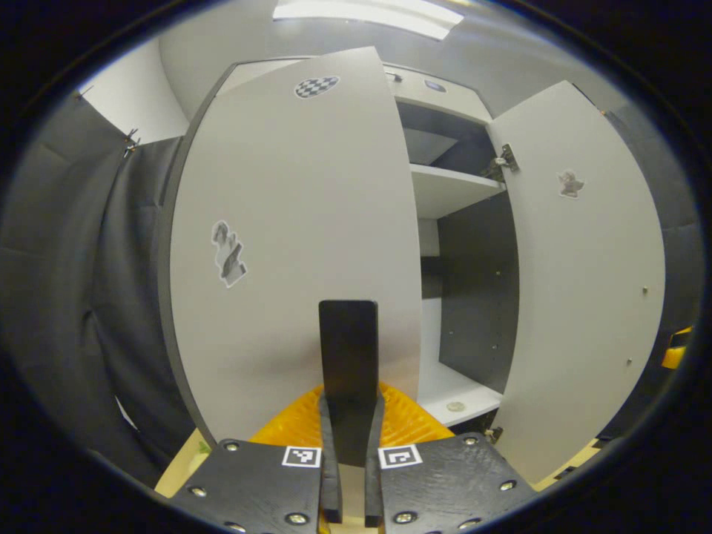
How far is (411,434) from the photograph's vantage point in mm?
67

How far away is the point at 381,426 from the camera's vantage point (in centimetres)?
7.5

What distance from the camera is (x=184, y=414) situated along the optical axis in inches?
6.41

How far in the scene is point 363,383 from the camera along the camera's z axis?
0.09 m

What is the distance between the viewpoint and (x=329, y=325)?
94mm

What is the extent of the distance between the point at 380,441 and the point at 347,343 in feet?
0.16

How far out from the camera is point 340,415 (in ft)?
0.29

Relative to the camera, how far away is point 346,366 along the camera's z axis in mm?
92

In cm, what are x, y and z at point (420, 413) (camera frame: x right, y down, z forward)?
(2.9, 7.2, 8.3)

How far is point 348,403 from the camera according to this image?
9.0cm

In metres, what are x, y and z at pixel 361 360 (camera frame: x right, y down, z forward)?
(0.003, 0.044, 0.092)

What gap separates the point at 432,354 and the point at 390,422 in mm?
149

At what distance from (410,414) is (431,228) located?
0.19m

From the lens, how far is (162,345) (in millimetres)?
169

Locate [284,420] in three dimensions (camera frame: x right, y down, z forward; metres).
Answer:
(-0.029, 0.073, 0.077)

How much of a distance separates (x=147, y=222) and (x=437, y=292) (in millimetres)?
306
